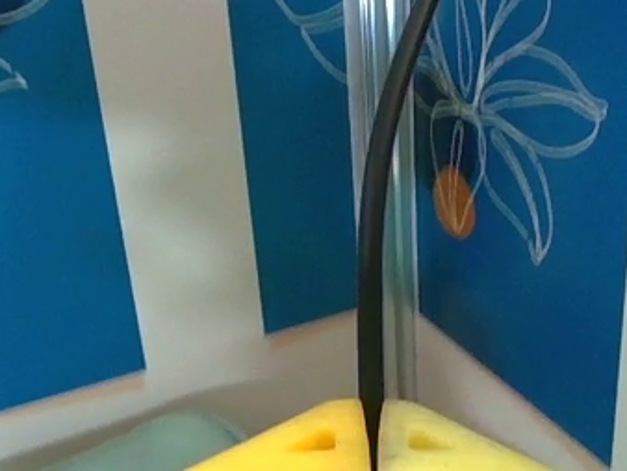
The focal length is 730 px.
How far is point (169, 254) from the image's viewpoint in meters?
0.623

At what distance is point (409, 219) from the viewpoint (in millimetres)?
663

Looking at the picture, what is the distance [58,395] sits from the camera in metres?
0.627

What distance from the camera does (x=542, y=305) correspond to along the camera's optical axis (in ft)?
1.683

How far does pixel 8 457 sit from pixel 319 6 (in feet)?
1.482

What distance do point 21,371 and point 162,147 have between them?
0.212m

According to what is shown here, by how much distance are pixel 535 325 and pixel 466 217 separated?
10.4 centimetres

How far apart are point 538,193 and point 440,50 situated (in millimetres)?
148

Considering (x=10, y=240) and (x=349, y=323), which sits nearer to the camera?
(x=10, y=240)

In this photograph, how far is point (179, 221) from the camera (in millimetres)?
615

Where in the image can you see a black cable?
(371, 217)

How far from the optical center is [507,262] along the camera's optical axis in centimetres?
54.3

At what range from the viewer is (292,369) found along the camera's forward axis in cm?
71.0

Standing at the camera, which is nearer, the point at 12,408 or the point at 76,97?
the point at 76,97

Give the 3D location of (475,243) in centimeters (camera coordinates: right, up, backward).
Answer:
(13.0, -0.6, -57.6)

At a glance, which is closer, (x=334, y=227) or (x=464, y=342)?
(x=464, y=342)

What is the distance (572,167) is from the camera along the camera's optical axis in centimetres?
45.0

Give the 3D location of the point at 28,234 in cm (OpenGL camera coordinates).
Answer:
(-21.6, 0.2, -57.2)
